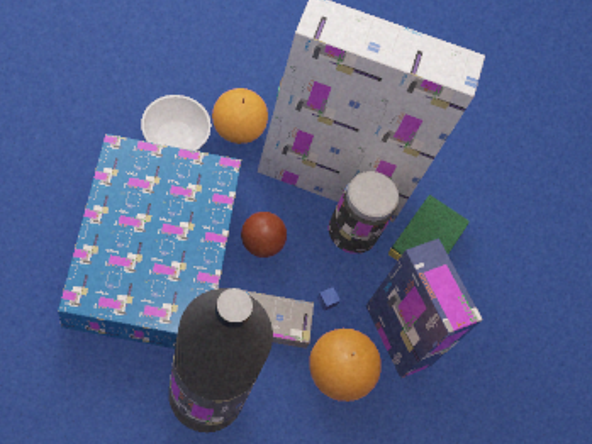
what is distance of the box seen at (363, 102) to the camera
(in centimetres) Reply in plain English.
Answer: The box seen at (363, 102) sits about 94.7 centimetres away.
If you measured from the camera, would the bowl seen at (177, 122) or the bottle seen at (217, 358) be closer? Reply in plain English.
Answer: It looks like the bottle is nearer.
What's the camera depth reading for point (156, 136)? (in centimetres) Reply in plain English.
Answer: 114.4 centimetres or so.
